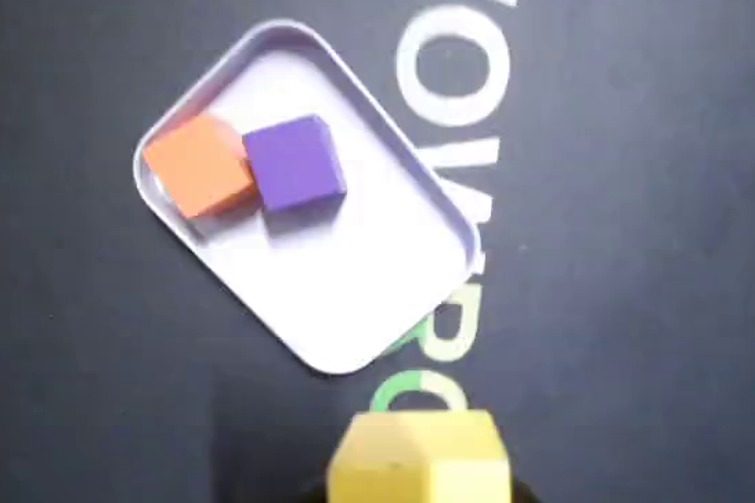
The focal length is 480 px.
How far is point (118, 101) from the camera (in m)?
0.170
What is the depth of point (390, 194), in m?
0.185
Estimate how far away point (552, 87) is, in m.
0.180
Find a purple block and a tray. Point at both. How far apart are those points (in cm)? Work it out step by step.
Purple block: at (295, 162), depth ~ 15.7 cm
Tray: at (335, 286), depth ~ 19.1 cm
Offset in the image plane ~ 4.0 cm
Depth offset = 19.1 - 15.7 = 3.4 cm
Total distance = sqrt(offset in the image plane**2 + depth offset**2) = sqrt(4.0**2 + 3.4**2) = 5.2 cm
